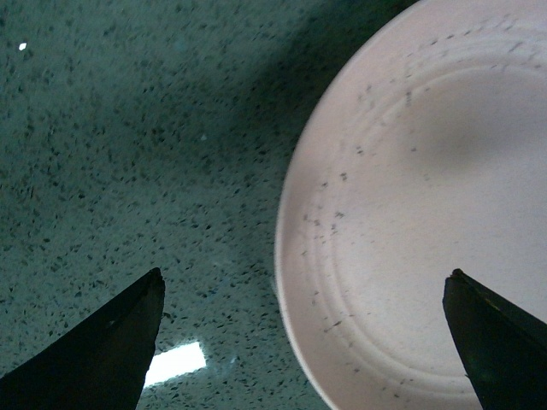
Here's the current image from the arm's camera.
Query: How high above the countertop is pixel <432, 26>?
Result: about 1.9 centimetres
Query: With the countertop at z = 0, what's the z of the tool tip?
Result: about 6.0 centimetres
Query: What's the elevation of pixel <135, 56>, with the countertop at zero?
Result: about 0.0 centimetres
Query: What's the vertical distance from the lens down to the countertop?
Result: about 15.7 centimetres
